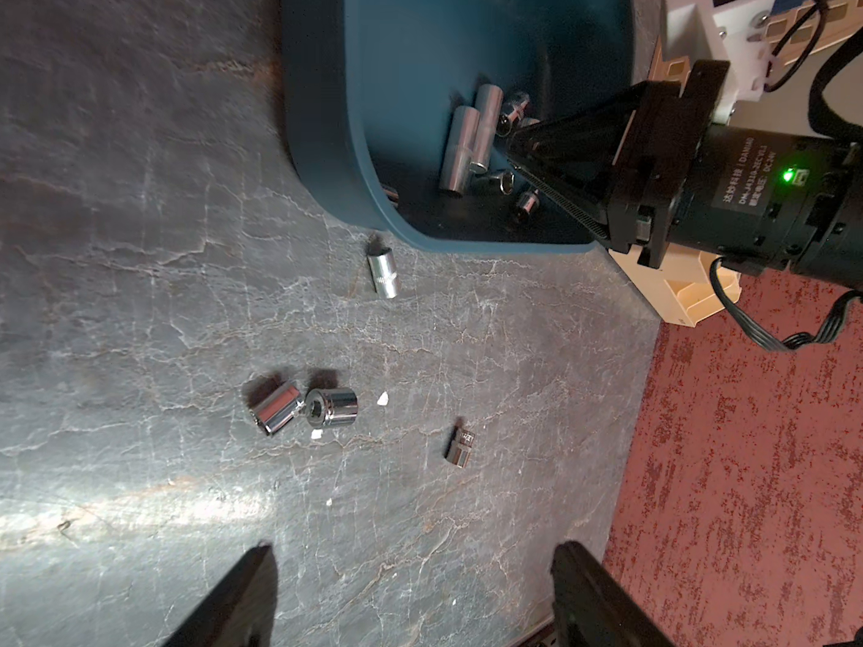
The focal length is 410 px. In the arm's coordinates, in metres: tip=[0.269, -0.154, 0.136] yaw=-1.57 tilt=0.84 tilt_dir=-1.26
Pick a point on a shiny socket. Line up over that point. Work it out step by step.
Shiny socket: at (382, 275)
Going straight down, the gripper lands at: (203, 405)
Offset right in the picture: about 0.095 m
Offset up in the picture: about 0.045 m
Picture right, in the arm's axes = (cos(yaw), sin(yaw)) = (cos(-1.57), sin(-1.57)) = (0.001, -1.000)
Picture up, in the arm's axes = (-sin(yaw), cos(yaw)) = (1.000, 0.001)
Move = offset right * picture right + offset up * picture up = 0.095 * (0.001, -1.000) + 0.045 * (1.000, 0.001) = (0.045, -0.095) m
New position = tip + move = (0.269, -0.154) + (0.045, -0.095) = (0.314, -0.249) m
Length of the move = sqrt(0.045^2 + (-0.095)^2) = 0.105 m
Lined up to begin with (within 0.02 m)? 0.105 >= 0.02, so no
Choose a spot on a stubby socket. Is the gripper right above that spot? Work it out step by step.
Stubby socket: at (275, 405)
Going straight down, the gripper lands at: (203, 405)
Offset right in the picture: about 0.027 m
Offset up in the picture: about -0.005 m
Picture right, in the arm's axes = (cos(yaw), sin(yaw)) = (cos(-1.57), sin(-1.57)) = (0.001, -1.000)
Picture up, in the arm's axes = (-sin(yaw), cos(yaw)) = (1.000, 0.001)
Move = offset right * picture right + offset up * picture up = 0.027 * (0.001, -1.000) + (-0.005) * (1.000, 0.001) = (-0.005, -0.027) m
New position = tip + move = (0.269, -0.154) + (-0.005, -0.027) = (0.264, -0.181) m
Length of the move = sqrt((-0.005)^2 + (-0.027)^2) = 0.027 m
Lined up (within 0.02 m)? 0.027 >= 0.02, so no
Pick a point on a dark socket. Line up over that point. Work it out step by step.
Dark socket: at (460, 447)
Going straight down, the gripper lands at: (203, 405)
Offset right in the picture: about 0.169 m
Offset up in the picture: about -0.081 m
Picture right, in the arm's axes = (cos(yaw), sin(yaw)) = (cos(-1.57), sin(-1.57)) = (0.001, -1.000)
Picture up, in the arm's axes = (-sin(yaw), cos(yaw)) = (1.000, 0.001)
Move = offset right * picture right + offset up * picture up = 0.169 * (0.001, -1.000) + (-0.081) * (1.000, 0.001) = (-0.081, -0.169) m
New position = tip + move = (0.269, -0.154) + (-0.081, -0.169) = (0.188, -0.323) m
Length of the move = sqrt((-0.081)^2 + (-0.169)^2) = 0.187 m
Lined up to begin with (within 0.02 m)? 0.187 >= 0.02, so no
